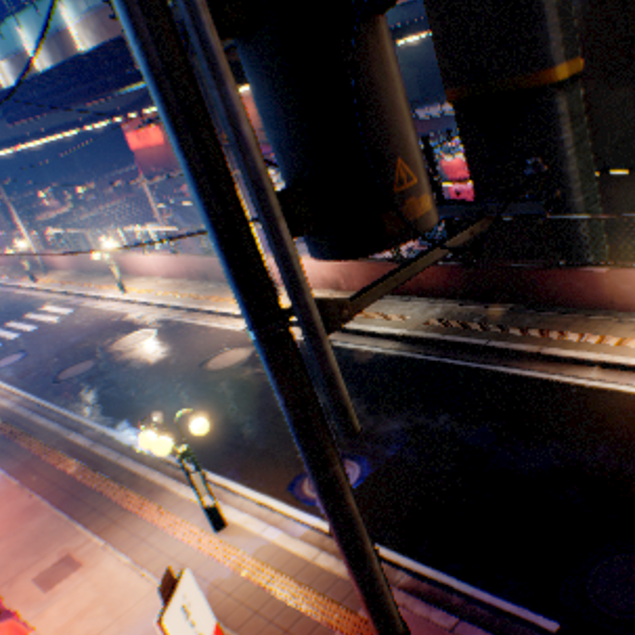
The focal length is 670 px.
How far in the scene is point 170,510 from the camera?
42.3 ft

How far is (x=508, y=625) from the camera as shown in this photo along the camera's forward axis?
26.1 ft

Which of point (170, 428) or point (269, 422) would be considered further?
point (170, 428)

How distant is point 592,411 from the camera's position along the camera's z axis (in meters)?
11.3

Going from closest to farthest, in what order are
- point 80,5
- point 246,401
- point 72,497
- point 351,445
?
point 351,445 → point 72,497 → point 246,401 → point 80,5

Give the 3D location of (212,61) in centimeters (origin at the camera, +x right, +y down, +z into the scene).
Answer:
(-43, -111, 307)

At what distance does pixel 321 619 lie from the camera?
9.00 metres

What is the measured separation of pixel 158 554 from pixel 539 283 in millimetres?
9718

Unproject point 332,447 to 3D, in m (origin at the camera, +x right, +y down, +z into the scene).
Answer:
(0.10, 0.73, 3.78)

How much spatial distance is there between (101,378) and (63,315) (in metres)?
10.1

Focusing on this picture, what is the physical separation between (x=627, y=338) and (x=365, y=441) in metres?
5.66

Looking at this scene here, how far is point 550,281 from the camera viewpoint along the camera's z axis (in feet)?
48.7

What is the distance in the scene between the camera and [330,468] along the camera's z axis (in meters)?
3.78

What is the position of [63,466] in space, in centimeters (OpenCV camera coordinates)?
(-549, 335, 1622)

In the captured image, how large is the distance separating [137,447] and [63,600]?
5.04 meters

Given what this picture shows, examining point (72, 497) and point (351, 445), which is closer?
point (351, 445)

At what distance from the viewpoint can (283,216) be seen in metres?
3.34

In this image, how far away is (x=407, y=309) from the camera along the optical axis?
1808cm

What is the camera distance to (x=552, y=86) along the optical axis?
14.5m

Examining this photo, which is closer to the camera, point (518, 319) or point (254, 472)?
point (254, 472)

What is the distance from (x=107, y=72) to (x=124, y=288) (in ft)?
46.8

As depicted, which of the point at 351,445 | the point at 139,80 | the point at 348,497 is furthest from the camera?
the point at 139,80

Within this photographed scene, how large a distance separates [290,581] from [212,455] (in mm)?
5194
